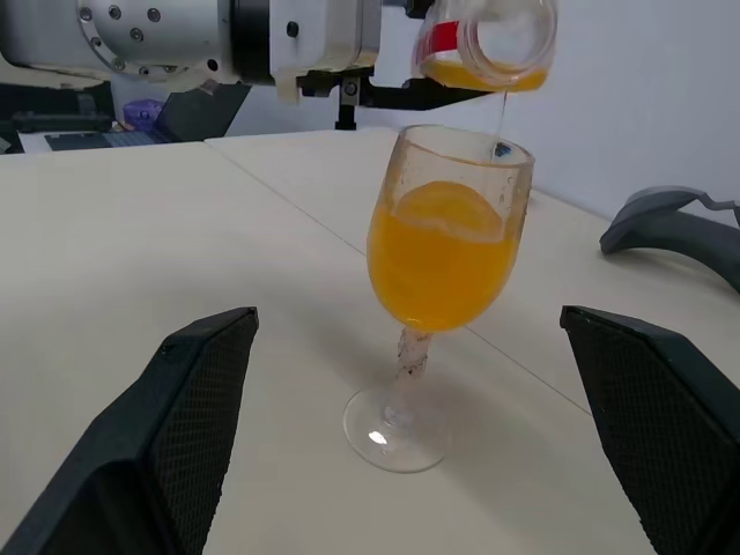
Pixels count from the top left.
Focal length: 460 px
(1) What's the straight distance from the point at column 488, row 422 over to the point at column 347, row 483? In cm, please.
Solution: The actual distance between the point at column 488, row 422 and the point at column 347, row 483 is close to 10cm.
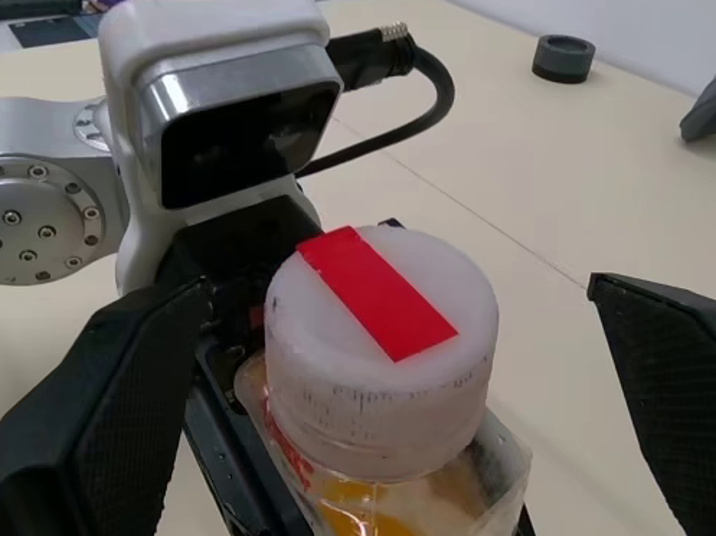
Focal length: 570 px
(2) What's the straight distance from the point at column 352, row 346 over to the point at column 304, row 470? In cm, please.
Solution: The actual distance between the point at column 352, row 346 and the point at column 304, row 470 is close to 3cm.
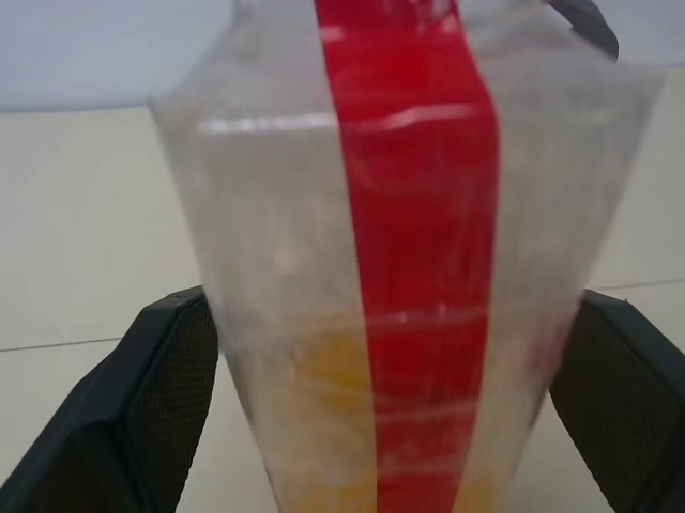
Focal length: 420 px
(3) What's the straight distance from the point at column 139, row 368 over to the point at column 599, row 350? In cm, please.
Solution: The actual distance between the point at column 139, row 368 and the point at column 599, row 350 is close to 7cm.
